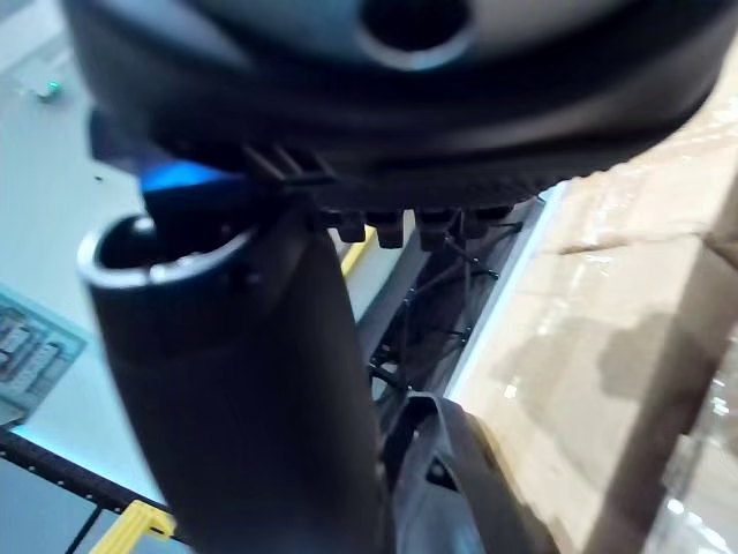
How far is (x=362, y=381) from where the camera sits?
2.71 inches

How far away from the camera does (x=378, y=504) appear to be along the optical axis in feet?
0.248

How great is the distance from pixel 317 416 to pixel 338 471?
0.52 inches

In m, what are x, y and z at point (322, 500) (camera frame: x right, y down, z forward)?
(-0.010, 0.039, 0.062)

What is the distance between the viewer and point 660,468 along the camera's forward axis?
13.6 centimetres

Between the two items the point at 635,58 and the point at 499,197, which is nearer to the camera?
the point at 635,58

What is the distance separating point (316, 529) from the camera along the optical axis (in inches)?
2.47

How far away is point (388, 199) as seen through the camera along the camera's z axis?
0.207 feet

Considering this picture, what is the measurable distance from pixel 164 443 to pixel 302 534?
1.15 inches

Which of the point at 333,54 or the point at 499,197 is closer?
the point at 333,54

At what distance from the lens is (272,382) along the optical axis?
52 millimetres

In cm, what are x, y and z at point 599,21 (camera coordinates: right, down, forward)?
(2.7, -3.2, 4.1)

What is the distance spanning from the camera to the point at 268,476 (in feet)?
0.183

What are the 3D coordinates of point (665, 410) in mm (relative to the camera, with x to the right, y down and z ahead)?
(116, 51, 140)

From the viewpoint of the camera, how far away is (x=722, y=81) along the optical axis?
185 mm

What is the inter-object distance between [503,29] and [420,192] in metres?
0.026

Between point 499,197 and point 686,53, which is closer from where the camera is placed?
point 686,53

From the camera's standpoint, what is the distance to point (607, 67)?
4.3cm

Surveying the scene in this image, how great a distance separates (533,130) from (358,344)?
4.6 cm

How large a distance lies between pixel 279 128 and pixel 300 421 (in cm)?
4.4

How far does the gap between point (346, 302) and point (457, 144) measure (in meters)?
0.032
